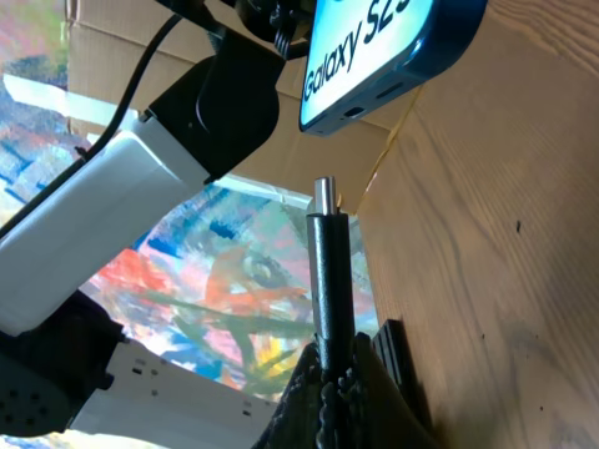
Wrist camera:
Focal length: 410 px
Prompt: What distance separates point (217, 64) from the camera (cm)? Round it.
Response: Approx. 22cm

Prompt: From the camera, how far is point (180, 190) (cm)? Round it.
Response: Approx. 25cm

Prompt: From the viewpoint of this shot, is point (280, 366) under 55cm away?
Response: No

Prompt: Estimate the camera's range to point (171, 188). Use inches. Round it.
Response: Approx. 10in

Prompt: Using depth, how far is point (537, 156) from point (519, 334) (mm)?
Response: Approx. 183mm

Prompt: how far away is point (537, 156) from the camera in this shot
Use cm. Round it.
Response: Approx. 40cm

